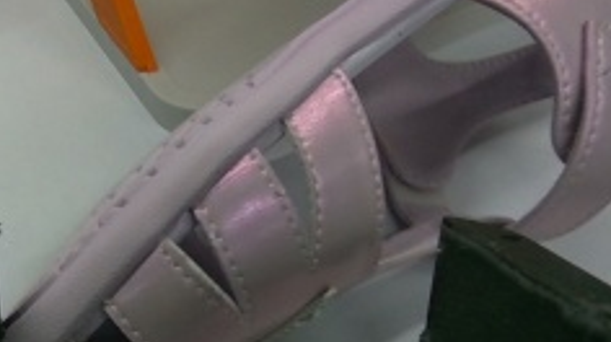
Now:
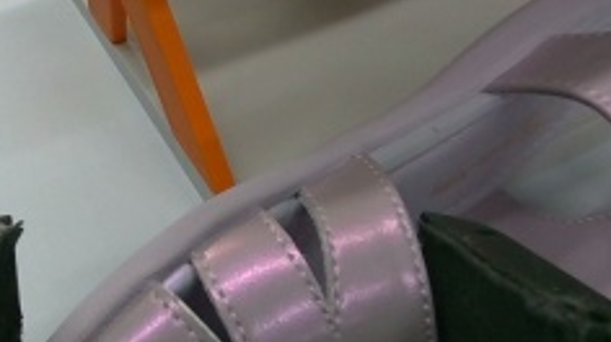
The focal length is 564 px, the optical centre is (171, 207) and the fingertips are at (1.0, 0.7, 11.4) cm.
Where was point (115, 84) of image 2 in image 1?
out of view
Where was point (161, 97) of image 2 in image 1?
out of view
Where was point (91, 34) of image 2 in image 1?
out of view
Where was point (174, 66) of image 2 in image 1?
out of view
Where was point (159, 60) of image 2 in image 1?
out of view
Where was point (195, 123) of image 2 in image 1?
[122, 11]
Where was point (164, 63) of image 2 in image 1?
out of view
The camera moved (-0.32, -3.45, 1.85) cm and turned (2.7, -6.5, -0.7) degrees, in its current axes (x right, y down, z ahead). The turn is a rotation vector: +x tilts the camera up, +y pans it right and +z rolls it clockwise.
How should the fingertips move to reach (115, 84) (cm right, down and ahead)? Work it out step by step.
Match in image 1: out of view, so can't triangulate
Estimated depth ~ 24.8 cm
Right of the camera = (x - centre x) * depth / focal length = (115 - 171) * 24.8 / 564 = -2.5 cm
Down from the camera = (y - centre y) * depth / focal length = (84 - 207) * 24.8 / 564 = -5.4 cm
Offset = (right, down, depth) - fingertips = (-2.5, -5.4, 24.8) - (1.0, 0.7, 11.4) = (-3.5, -6.1, 13.4) cm
Between the fingers? no
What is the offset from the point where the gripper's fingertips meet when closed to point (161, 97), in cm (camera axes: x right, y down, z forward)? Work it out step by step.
Match in image 1: out of view, so can't triangulate
Estimated depth ~ 18.9 cm
Right of the camera = (x - centre x) * depth / focal length = (161 - 171) * 18.9 / 564 = -0.3 cm
Down from the camera = (y - centre y) * depth / focal length = (97 - 207) * 18.9 / 564 = -3.7 cm
Offset = (right, down, depth) - fingertips = (-0.3, -3.7, 18.9) - (1.0, 0.7, 11.4) = (-1.3, -4.4, 7.5) cm
Between the fingers? no
